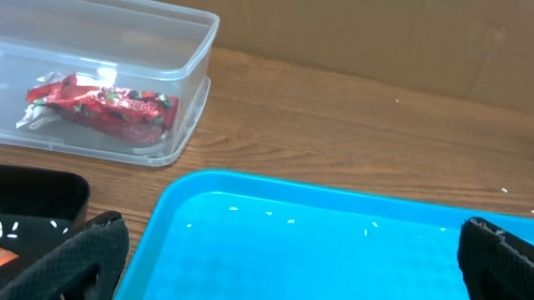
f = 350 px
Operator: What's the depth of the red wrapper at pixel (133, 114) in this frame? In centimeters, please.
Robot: 30.4 centimeters.
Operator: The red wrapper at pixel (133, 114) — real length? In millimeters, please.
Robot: 121 millimeters.
